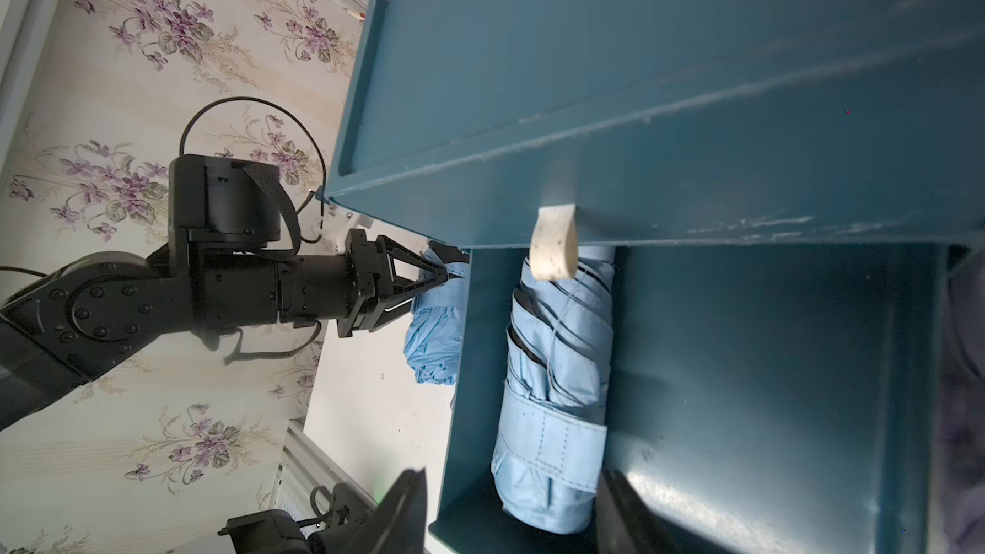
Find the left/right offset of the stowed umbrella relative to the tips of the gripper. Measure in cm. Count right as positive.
2.5
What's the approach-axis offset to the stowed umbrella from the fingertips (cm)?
8.1
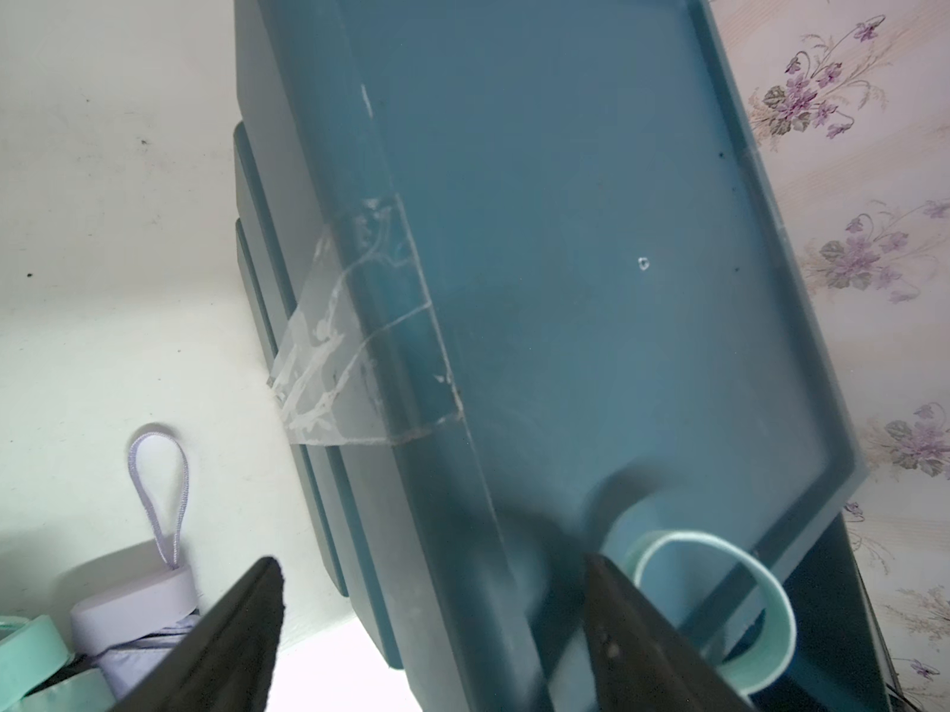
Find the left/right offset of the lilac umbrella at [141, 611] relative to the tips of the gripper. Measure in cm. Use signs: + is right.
-15.8
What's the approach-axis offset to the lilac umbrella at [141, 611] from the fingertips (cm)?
6.9
